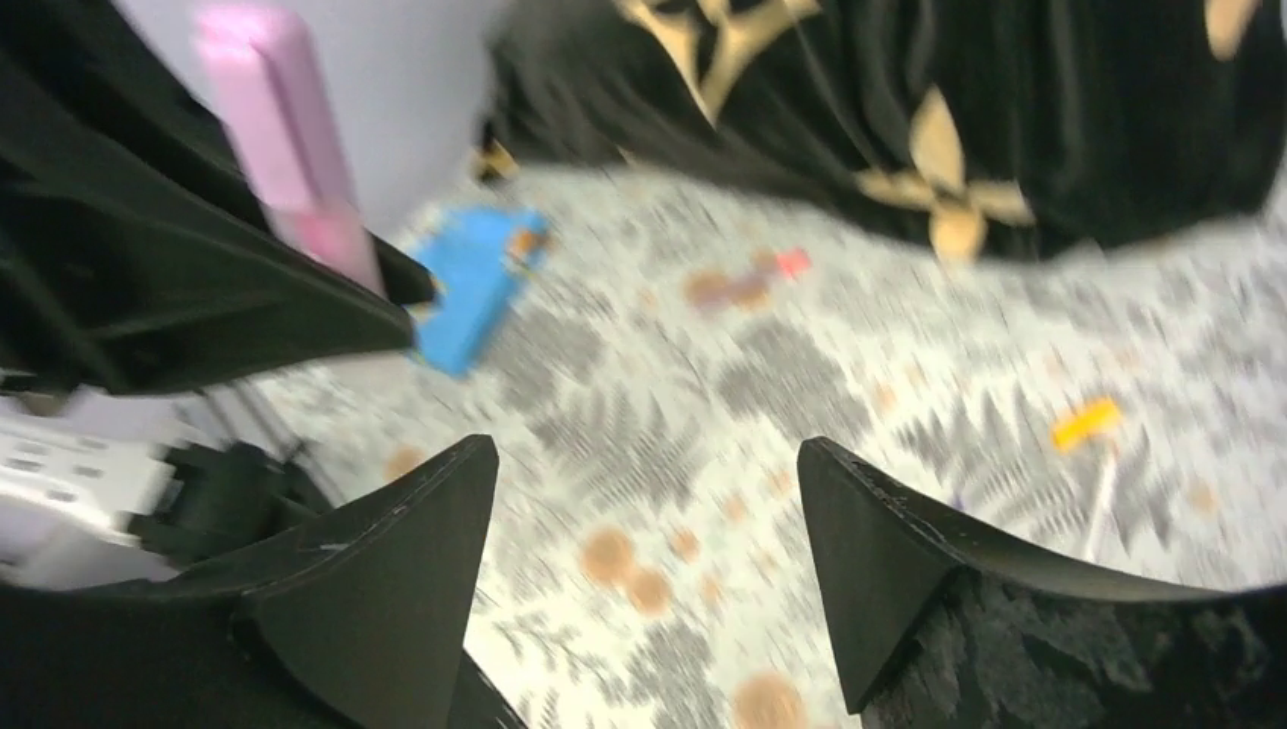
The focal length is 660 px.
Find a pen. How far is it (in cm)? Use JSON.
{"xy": [257, 52], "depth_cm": 13.7}
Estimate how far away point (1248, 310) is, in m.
0.414
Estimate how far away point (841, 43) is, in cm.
42.8
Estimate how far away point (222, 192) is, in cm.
17.8
